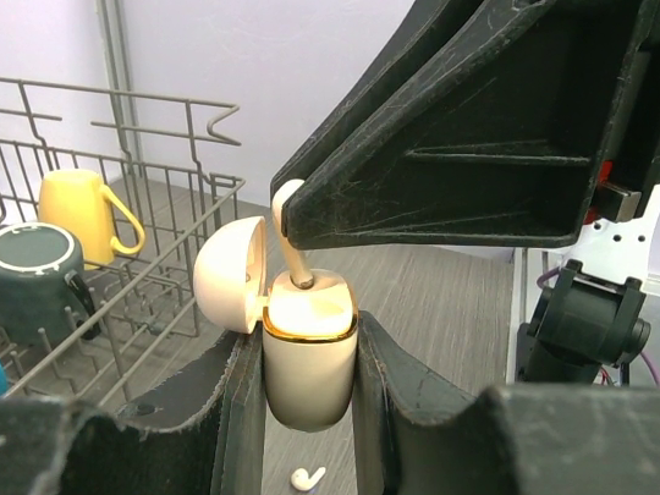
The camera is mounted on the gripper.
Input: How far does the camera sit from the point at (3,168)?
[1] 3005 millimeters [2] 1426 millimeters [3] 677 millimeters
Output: 3
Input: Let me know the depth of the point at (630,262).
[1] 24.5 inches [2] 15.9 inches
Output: 2
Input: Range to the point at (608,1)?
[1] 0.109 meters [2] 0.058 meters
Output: 1
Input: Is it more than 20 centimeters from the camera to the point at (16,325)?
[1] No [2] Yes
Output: 2
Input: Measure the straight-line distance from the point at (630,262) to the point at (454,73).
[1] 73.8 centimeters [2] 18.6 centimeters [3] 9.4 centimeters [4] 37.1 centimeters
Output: 4
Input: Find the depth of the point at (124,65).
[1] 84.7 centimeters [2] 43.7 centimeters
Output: 1
